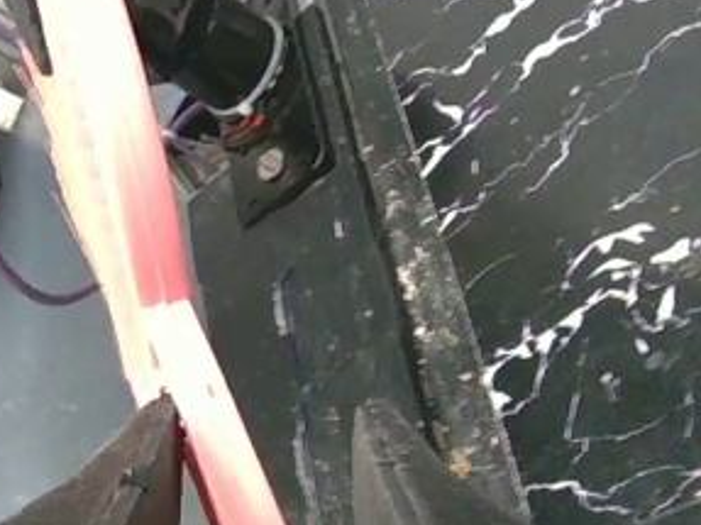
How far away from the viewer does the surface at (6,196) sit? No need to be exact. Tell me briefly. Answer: That's 31 inches.
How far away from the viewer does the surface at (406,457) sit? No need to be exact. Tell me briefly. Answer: That's 5 inches.
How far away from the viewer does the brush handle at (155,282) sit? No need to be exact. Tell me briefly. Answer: That's 5 inches.
